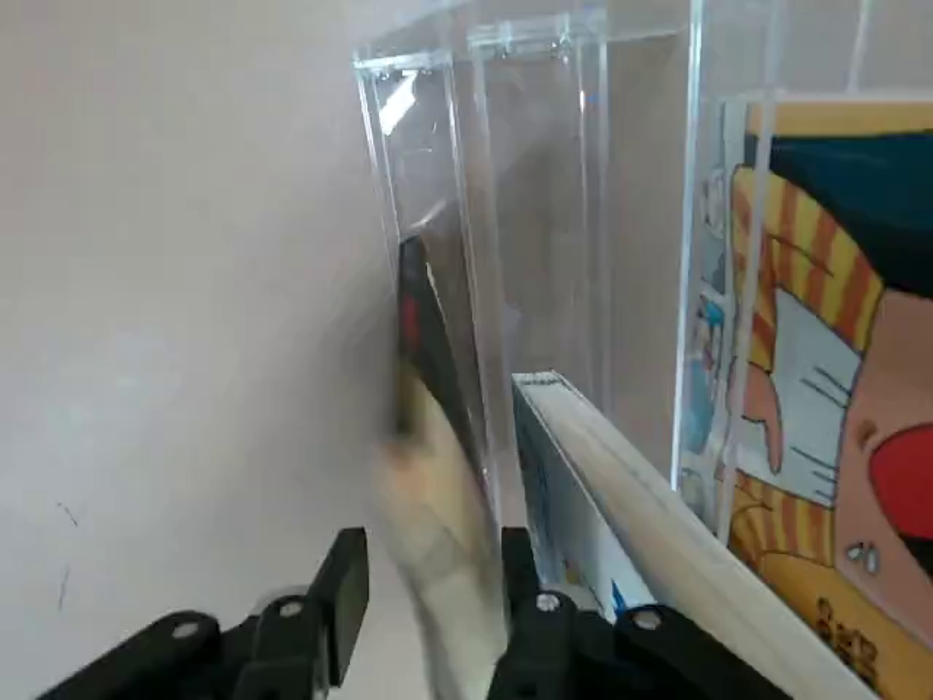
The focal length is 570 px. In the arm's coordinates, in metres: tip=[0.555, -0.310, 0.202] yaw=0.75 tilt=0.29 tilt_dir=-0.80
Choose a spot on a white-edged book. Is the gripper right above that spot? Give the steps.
White-edged book: at (626, 498)
Spot straight below the gripper: (439, 517)
Gap right in the image ~ 0.056 m
Gap up in the image ~ 0.003 m
Image right, in the arm's axes = (cos(yaw), sin(yaw)) = (cos(0.75), sin(0.75)) = (0.732, 0.682)
Image up, in the arm's axes = (-sin(yaw), cos(yaw)) = (-0.682, 0.732)
Move = gap right * image right + gap up * image up = 0.056 * (0.732, 0.682) + 0.003 * (-0.682, 0.732) = (0.039, 0.040) m
New position = tip + move = (0.555, -0.310) + (0.039, 0.040) = (0.594, -0.270) m
Length of the move = sqrt(0.039**2 + 0.040**2) = 0.056 m
Lined up (within 0.02 m)? 0.056 >= 0.02, so no
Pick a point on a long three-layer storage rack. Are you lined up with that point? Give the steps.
Long three-layer storage rack: at (481, 88)
Spot straight below the gripper: (439, 517)
Gap right in the image ~ 0.018 m
Gap up in the image ~ 0.122 m
Image right, in the arm's axes = (cos(yaw), sin(yaw)) = (cos(0.75), sin(0.75)) = (0.732, 0.682)
Image up, in the arm's axes = (-sin(yaw), cos(yaw)) = (-0.682, 0.732)
Move = gap right * image right + gap up * image up = 0.018 * (0.732, 0.682) + 0.122 * (-0.682, 0.732) = (-0.070, 0.102) m
New position = tip + move = (0.555, -0.310) + (-0.070, 0.102) = (0.485, -0.208) m
Length of the move = sqrt((-0.070)**2 + 0.102**2) = 0.124 m
Lined up (within 0.02 m)? 0.124 >= 0.02, so no
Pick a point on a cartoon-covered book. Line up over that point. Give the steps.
Cartoon-covered book: at (817, 365)
Spot straight below the gripper: (439, 517)
Gap right in the image ~ 0.081 m
Gap up in the image ~ 0.063 m
Image right, in the arm's axes = (cos(yaw), sin(yaw)) = (cos(0.75), sin(0.75)) = (0.732, 0.682)
Image up, in the arm's axes = (-sin(yaw), cos(yaw)) = (-0.682, 0.732)
Move = gap right * image right + gap up * image up = 0.081 * (0.732, 0.682) + 0.063 * (-0.682, 0.732) = (0.016, 0.101) m
New position = tip + move = (0.555, -0.310) + (0.016, 0.101) = (0.571, -0.209) m
Length of the move = sqrt(0.016**2 + 0.101**2) = 0.102 m
Lined up already (within 0.02 m)? 0.102 >= 0.02, so no
